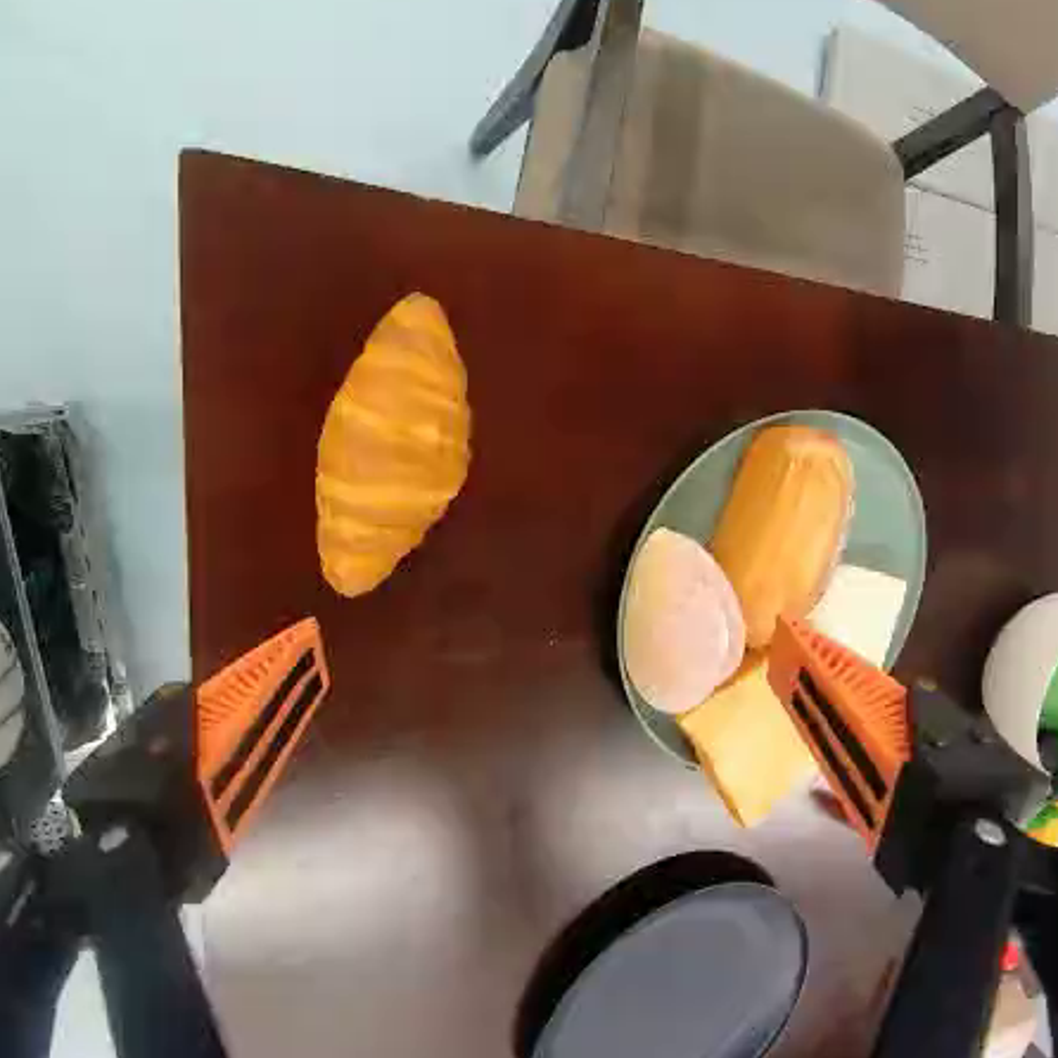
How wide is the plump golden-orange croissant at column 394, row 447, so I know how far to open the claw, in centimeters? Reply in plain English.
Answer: The plump golden-orange croissant at column 394, row 447 is approximately 6.6 cm in width.
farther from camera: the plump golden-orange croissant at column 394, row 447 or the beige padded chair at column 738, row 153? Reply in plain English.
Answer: Depth comparison of the plump golden-orange croissant at column 394, row 447 and the beige padded chair at column 738, row 153: the farther is the beige padded chair.
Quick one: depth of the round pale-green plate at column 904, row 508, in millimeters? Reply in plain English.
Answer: Seen from the camera, the round pale-green plate at column 904, row 508 lies at a depth of 409 mm.
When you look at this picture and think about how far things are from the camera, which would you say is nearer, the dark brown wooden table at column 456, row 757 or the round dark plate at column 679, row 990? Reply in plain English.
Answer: The dark brown wooden table at column 456, row 757 and the round dark plate at column 679, row 990 differ in depth, and the closer of them is the dark brown wooden table.
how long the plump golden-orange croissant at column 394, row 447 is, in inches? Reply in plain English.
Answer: The longest visible dimension of the plump golden-orange croissant at column 394, row 447 is 4.9 in.
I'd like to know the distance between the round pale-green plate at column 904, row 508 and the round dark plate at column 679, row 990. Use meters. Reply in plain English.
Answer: The straight-line distance between the round pale-green plate at column 904, row 508 and the round dark plate at column 679, row 990 is 0.424 m.
